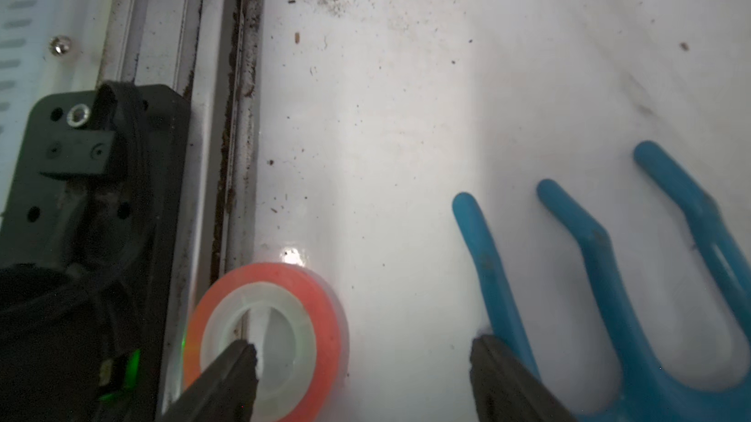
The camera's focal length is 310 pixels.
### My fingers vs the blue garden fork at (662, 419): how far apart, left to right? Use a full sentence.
The lateral offset of the blue garden fork at (662, 419) from the gripper fingertips is 0.079 metres right.

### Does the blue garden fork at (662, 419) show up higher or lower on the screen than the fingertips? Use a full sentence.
The blue garden fork at (662, 419) is lower in the photo.

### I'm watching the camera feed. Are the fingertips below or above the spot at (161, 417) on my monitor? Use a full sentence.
The fingertips appear above the spot at (161, 417) in the picture.

